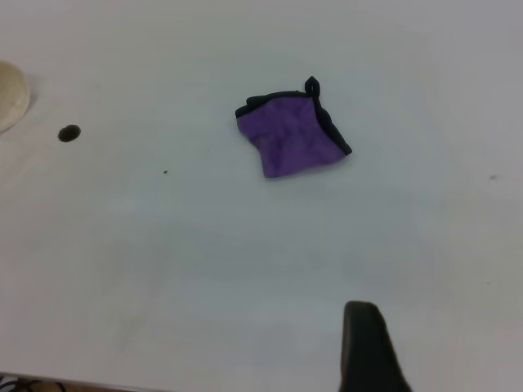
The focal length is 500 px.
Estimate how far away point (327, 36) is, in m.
0.69
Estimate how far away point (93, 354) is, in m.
0.48
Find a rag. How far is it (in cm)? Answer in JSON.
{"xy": [290, 139], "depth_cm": 59.3}
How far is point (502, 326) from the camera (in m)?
0.46
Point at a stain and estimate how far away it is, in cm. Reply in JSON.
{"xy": [69, 133], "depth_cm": 63.6}
